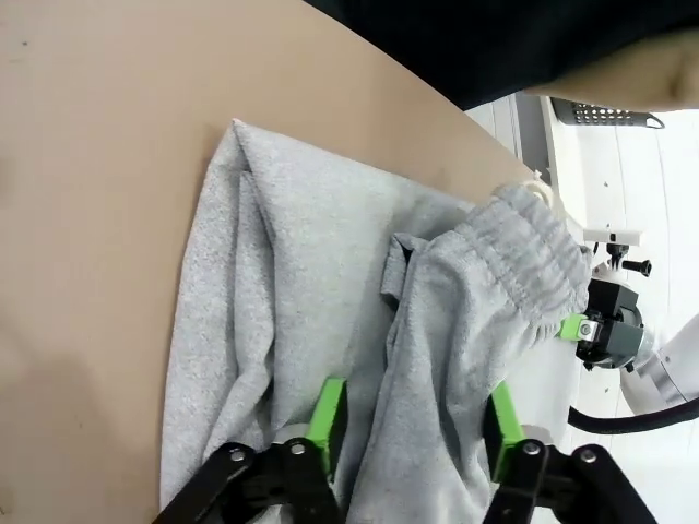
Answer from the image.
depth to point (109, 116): 0.09 metres.
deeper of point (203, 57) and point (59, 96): Point (203, 57).
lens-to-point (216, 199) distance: 0.12 metres.
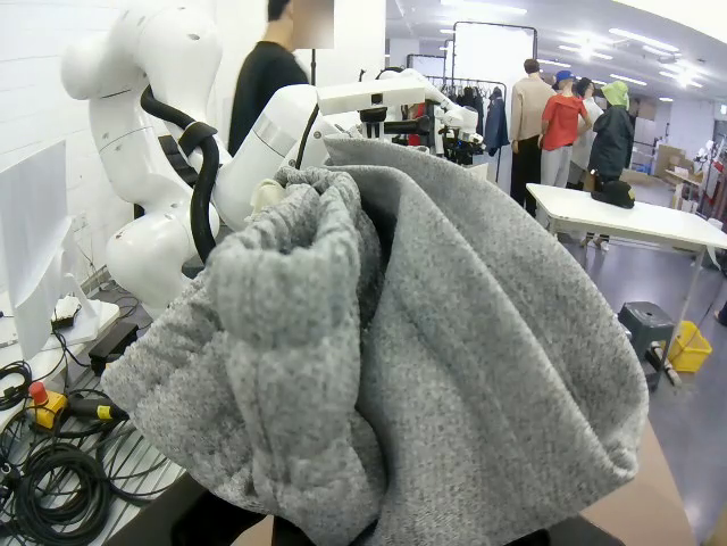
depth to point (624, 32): 3.58 metres.
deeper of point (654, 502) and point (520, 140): Point (520, 140).
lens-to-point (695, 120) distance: 4.86 metres.
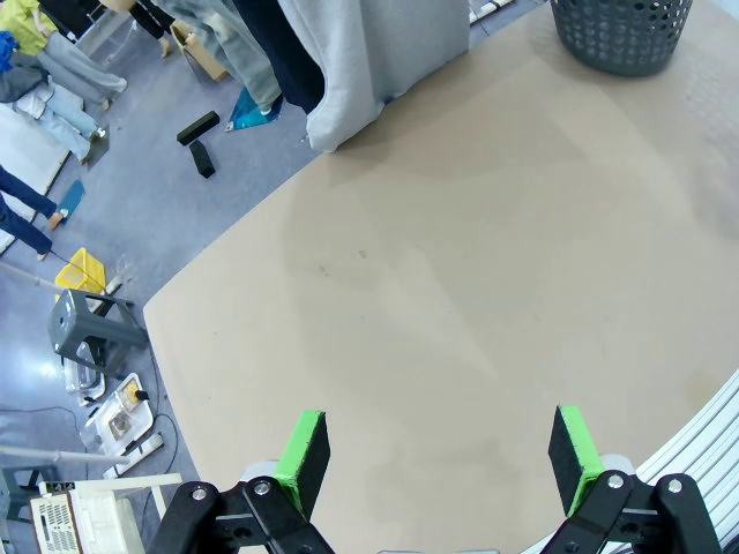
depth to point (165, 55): 2.67 metres.
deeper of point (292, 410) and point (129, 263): Point (129, 263).
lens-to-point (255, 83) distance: 1.81 metres.
